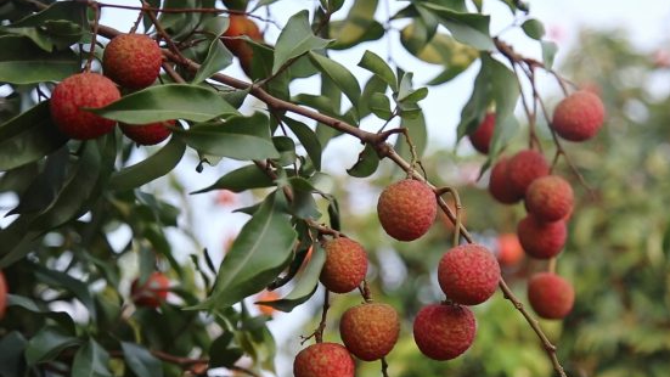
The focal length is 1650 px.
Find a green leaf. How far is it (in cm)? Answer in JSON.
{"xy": [168, 105], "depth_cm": 77.6}
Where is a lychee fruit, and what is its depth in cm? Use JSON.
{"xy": [79, 100], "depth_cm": 78.1}
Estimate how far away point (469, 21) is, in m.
0.994
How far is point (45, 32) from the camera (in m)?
0.836
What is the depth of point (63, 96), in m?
0.789
